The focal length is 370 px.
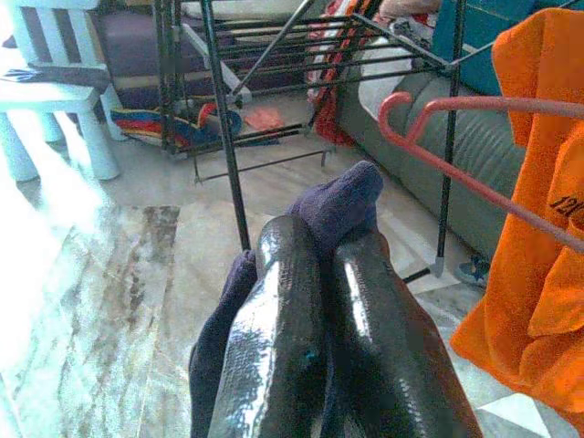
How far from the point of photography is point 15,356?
2.475ft

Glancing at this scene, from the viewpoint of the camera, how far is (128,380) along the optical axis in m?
0.735

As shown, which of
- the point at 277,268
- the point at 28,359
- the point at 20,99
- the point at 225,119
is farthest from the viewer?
the point at 20,99

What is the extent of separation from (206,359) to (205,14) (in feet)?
1.875

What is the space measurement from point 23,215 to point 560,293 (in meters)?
1.223

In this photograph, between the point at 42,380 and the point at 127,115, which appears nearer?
the point at 42,380

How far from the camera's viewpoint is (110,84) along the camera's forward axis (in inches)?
44.33

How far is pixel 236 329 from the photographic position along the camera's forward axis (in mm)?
63

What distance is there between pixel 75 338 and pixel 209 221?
432mm

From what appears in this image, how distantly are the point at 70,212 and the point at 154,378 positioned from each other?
0.579 meters

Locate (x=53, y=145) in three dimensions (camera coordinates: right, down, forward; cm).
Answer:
(-82.3, -24.9, 126.0)

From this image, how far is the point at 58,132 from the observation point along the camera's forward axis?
125.9cm

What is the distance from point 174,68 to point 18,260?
2.011 ft

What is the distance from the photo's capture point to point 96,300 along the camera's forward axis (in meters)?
0.857

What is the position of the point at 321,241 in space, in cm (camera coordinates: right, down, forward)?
(0.6, 0.5, 8.3)

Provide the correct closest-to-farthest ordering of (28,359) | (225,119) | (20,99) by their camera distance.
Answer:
(225,119) → (28,359) → (20,99)

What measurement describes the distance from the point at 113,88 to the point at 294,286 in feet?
4.220

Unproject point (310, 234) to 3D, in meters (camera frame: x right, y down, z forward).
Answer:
(0.004, 0.004, 0.084)

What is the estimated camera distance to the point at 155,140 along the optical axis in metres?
1.177

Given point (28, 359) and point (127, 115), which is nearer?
point (28, 359)

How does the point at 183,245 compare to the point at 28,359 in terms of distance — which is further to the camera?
the point at 183,245

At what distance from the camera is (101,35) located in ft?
3.833

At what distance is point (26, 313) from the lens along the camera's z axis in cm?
82.3
